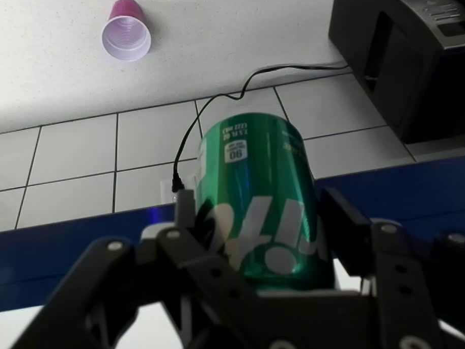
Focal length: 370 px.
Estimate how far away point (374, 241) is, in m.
0.118
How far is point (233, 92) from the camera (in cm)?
95.3
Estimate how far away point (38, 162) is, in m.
0.887
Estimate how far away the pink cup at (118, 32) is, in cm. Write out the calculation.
Physical size ≈ 8.9 cm
Edges: (102, 39), (144, 23)
Apparent size = √((144 − 102)² + (39 − 23)²) = 45 px
Depth = focal length × physical size / apparent size = 370 × 8.9 / 45 = 73.2 cm
